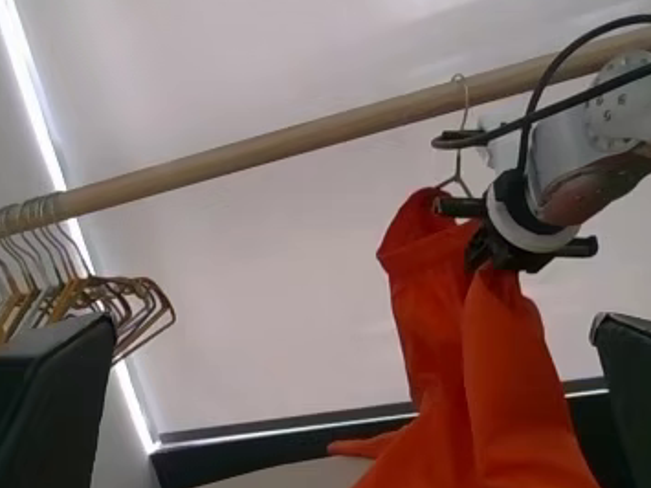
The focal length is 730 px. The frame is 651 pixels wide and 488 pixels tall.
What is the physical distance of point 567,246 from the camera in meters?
0.51

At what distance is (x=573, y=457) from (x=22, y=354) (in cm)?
49.1

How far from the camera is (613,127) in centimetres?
41.0

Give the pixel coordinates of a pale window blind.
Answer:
[400,24]

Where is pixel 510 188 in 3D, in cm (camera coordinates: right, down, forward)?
(12.2, -3.6, 49.0)

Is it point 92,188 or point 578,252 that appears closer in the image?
point 578,252

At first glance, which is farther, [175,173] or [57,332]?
[175,173]

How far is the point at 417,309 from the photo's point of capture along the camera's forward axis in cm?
60.2

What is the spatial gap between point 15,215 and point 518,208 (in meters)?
0.47

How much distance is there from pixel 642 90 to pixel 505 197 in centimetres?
12.0

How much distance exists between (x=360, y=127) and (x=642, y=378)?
0.48 metres

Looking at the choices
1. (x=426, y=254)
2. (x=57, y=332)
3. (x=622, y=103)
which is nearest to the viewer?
(x=57, y=332)

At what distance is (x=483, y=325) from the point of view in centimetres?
52.6

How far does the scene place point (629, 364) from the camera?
0.10m

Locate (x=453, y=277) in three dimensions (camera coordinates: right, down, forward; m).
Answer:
(0.101, 0.028, 0.583)

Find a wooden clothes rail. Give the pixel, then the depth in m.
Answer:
[307, 138], 0.587 m

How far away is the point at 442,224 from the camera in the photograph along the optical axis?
1.969 ft

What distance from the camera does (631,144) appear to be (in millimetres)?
401

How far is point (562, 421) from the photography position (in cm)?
52.3
